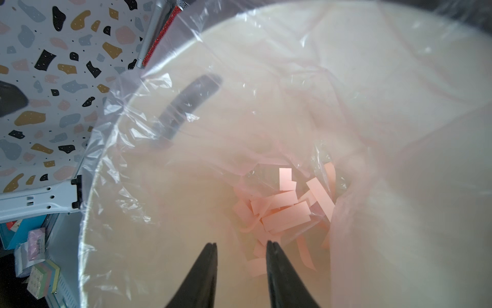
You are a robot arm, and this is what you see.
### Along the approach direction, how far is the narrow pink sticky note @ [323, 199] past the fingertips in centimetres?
14.8

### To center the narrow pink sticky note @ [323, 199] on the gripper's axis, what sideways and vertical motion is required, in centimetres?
12.5 to the right and 9.3 down

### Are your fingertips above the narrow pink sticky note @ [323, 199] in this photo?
no

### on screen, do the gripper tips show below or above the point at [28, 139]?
below

